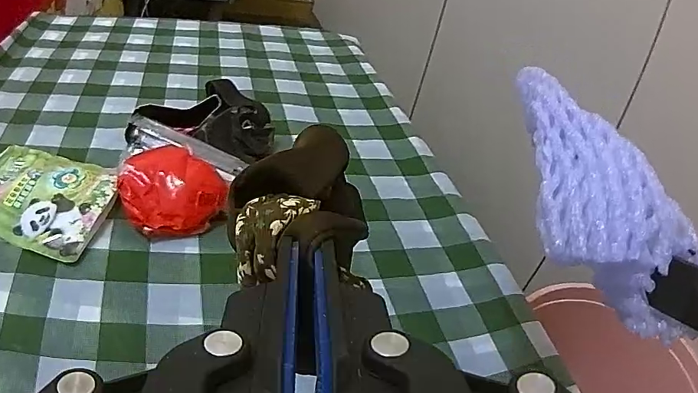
To hold on to the red plastic bag near (173, 191) with a single half-width crop, which side should I cut away, right or left? Answer: Right.
If the frame stays fixed, which way must the picture move to put the red plastic bag near (173, 191) in the centre, left or right? Answer: Right.
